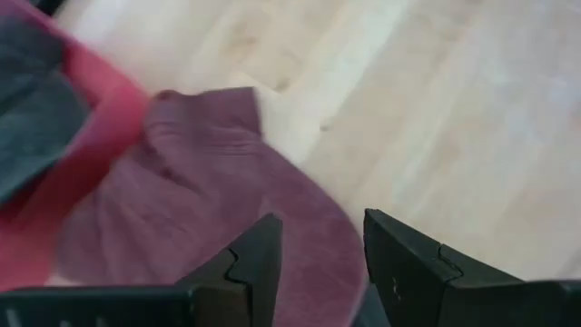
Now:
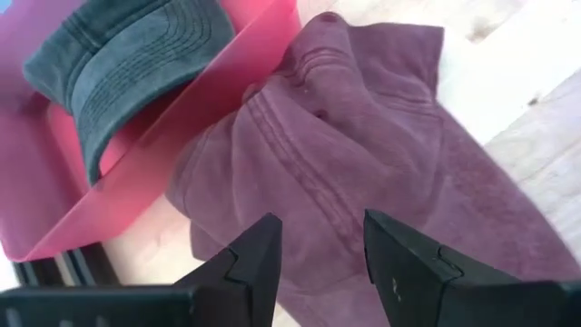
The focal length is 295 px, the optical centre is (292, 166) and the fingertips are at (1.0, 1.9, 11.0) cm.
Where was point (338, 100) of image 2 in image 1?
[172, 161]
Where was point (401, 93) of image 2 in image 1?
[230, 141]
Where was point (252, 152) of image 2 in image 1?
[117, 213]
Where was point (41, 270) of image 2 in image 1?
out of view
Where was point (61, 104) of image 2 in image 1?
out of view
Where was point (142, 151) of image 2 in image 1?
[17, 235]
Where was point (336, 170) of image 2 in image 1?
[181, 214]
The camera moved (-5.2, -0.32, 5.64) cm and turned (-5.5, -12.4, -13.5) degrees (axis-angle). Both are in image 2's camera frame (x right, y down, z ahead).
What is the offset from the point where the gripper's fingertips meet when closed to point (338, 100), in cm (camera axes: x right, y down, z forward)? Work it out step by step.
Match in image 1: (172, 161)
Lens distortion: small
Without the rotation = (172, 161) rotated by (5.5, 12.4, 13.5) degrees = (247, 115)
Parallax in x = 247 - 338 = -91 px
Pixels from centre = 247 - 292 = -45 px
Depth = (focal length * move right - pixels from centre * move ahead) / parallax = (295 * (-5.2) - (-45) * 5.64) / (-91) = (-1534 - (-253.8)) / (-91) = -1280.2 / (-91) = 14.1 cm
Right of the camera = (x - centre x) * depth / focal length = (338 - 292) * 14.1 / 295 = 2.2 cm
Down from the camera = (y - centre y) * depth / focal length = (100 - 166) * 14.1 / 295 = -3.2 cm
From the fingertips = (right, down, depth) - fingertips = (2.2, -3.2, 14.1) - (1.0, 1.9, 11.0) = (1.2, -5.1, 3.1) cm
Between the fingers? no
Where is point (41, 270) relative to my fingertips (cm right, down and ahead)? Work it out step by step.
Match in image 1: out of view, so can't triangulate
Depth by eye: about 24.1 cm
Right of the camera: about -20.9 cm
Down from the camera: about 8.6 cm
From the fingertips = (right, down, depth) - fingertips = (-20.9, 8.6, 24.1) - (1.0, 1.9, 11.0) = (-21.9, 6.7, 13.1) cm
Between the fingers? no
